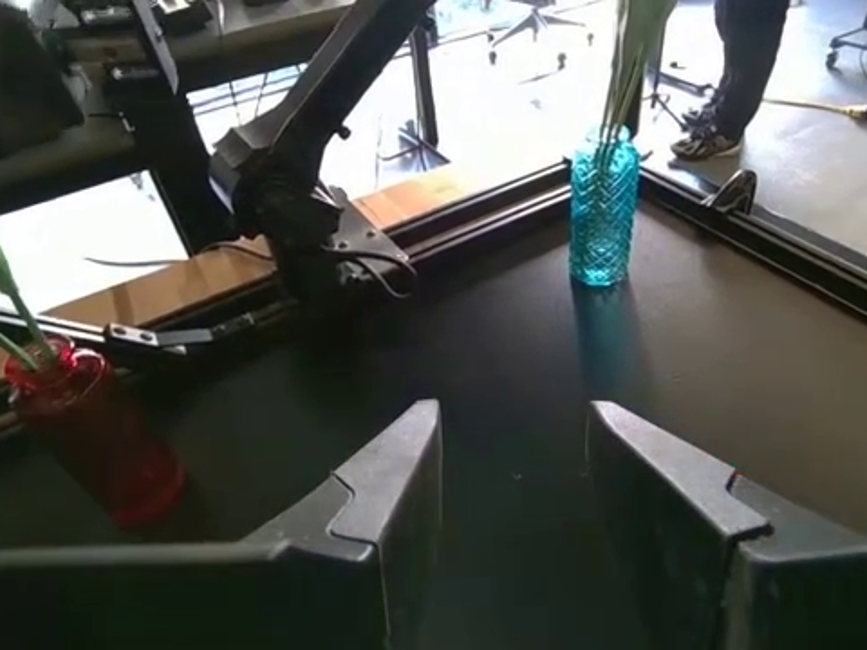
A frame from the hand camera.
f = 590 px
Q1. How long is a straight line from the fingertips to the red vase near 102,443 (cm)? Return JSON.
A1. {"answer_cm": 32.7}

